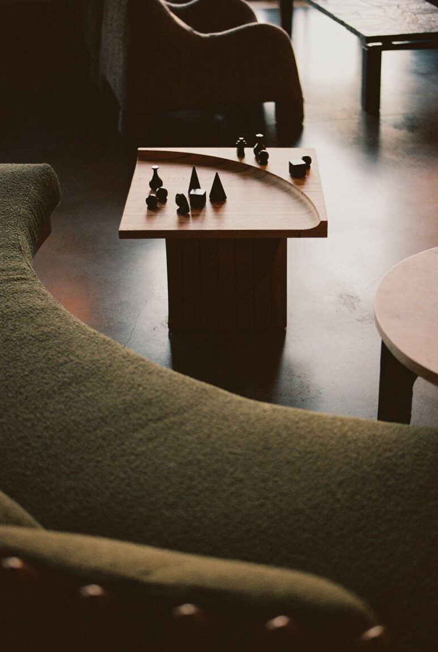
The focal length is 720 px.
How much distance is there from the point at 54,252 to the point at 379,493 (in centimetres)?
258

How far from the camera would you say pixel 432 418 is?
2.43 m

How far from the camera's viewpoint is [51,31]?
7.78 meters

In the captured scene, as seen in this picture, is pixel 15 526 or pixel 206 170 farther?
pixel 206 170

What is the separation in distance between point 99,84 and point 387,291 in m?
4.39

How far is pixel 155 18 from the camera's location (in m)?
4.72

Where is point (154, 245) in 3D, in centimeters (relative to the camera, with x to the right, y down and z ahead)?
(-32, -40, 365)

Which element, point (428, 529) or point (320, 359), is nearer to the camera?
point (428, 529)

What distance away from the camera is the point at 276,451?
153 cm

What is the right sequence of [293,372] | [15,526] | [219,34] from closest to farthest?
[15,526] → [293,372] → [219,34]

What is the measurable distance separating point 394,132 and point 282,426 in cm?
390

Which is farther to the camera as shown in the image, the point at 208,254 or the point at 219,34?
the point at 219,34

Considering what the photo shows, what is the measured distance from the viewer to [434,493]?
4.67 feet

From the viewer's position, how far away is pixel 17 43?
25.3 ft

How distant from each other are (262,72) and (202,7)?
108cm

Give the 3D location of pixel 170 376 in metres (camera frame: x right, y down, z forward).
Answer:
(-0.12, 0.12, 1.79)

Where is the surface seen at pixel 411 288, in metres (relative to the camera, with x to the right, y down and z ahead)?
(0.55, -0.11, 2.07)

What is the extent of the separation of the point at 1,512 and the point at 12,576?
0.90 ft

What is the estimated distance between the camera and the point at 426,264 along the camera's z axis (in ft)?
7.18

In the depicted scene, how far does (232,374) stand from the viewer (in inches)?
106

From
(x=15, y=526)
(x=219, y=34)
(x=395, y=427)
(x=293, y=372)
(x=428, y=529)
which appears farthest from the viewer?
(x=219, y=34)

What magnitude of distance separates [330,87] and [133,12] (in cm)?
200

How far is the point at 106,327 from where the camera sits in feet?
9.76
